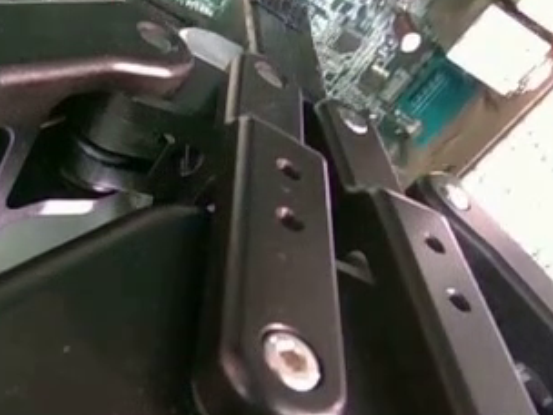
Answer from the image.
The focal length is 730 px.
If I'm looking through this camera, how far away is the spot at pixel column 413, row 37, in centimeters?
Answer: 22.7 centimeters
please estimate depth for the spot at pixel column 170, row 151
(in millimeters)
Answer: 109 millimeters
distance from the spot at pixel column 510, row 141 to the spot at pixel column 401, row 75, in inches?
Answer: 1.8 inches
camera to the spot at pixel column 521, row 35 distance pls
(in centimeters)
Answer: 20.9 centimeters
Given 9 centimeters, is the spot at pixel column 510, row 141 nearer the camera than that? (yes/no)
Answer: no
